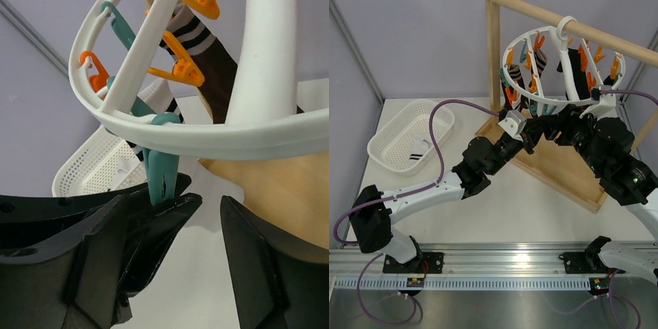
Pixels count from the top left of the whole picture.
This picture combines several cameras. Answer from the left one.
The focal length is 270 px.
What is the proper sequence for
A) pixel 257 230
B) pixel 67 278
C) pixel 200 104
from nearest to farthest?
pixel 67 278 < pixel 257 230 < pixel 200 104

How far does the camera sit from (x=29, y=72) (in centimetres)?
82.6

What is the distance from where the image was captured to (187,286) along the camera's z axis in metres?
0.537

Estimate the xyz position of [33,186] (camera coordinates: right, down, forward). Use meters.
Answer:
(-0.406, 0.069, 0.846)

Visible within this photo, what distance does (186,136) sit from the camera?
117mm

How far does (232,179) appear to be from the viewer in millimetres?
607

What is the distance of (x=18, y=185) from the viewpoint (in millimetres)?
808

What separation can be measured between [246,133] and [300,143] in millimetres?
20

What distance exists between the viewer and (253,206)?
549mm

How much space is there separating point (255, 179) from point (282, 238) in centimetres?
52.0

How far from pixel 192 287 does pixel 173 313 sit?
0.061 m

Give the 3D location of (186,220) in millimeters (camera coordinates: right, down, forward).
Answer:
(14, 37, 176)

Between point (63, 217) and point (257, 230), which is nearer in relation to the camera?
point (257, 230)

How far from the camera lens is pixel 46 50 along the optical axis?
0.846 meters

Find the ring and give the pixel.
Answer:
(243, 131)

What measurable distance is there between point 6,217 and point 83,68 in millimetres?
110

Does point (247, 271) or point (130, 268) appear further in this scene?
point (130, 268)

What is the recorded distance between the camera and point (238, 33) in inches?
23.56
